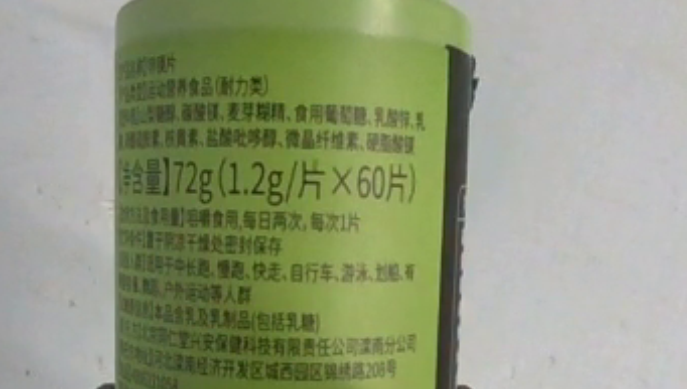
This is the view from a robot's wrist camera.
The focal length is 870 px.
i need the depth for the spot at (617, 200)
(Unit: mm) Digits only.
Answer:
244
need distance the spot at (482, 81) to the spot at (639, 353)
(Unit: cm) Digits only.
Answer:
8.7
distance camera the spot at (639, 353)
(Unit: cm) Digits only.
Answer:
23.3
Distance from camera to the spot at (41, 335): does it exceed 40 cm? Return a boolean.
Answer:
False
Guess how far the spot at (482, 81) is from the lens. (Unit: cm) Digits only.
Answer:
25.2
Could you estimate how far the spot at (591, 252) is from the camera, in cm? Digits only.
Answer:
24.0
